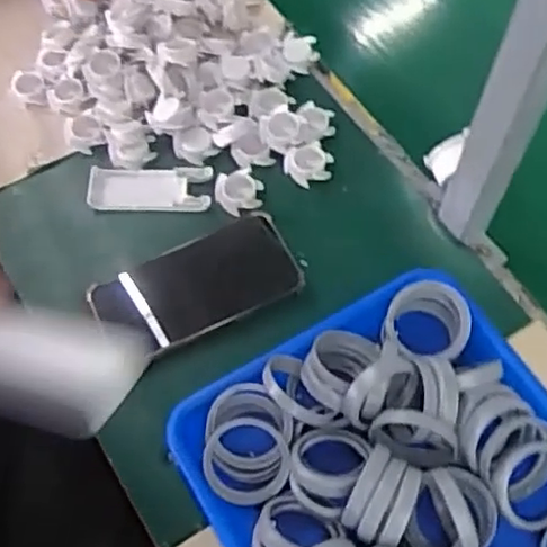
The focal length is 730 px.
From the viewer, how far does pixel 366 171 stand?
65.1 centimetres

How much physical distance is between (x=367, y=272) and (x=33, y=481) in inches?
12.90

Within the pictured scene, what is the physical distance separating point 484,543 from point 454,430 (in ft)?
0.246

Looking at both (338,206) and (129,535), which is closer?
(129,535)

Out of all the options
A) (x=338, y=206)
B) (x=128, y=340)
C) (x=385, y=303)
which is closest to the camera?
(x=128, y=340)

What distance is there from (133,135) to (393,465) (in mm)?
375

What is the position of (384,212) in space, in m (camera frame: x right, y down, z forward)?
(0.095, -0.052, 0.637)

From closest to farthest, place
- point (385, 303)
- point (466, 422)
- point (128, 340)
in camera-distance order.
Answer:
point (128, 340)
point (466, 422)
point (385, 303)

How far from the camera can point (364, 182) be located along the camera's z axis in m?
0.646

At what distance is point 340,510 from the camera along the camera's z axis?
0.486 metres

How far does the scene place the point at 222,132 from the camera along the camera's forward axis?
2.169 feet

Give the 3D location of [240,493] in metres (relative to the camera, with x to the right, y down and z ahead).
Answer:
(-0.024, 0.156, 0.510)

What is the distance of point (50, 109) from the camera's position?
27.60 inches

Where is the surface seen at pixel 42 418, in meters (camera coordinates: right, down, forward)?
(-0.105, 0.065, 0.324)

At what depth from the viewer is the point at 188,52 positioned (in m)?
0.671

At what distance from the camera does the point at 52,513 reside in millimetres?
581

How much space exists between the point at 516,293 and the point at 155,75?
1.205ft

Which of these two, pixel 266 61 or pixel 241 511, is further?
pixel 266 61

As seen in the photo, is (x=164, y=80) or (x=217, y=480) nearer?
(x=217, y=480)

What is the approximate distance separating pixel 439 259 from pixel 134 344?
0.345 metres

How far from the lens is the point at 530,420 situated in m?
0.499

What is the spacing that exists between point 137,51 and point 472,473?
0.474m

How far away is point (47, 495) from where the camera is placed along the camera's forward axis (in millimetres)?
582
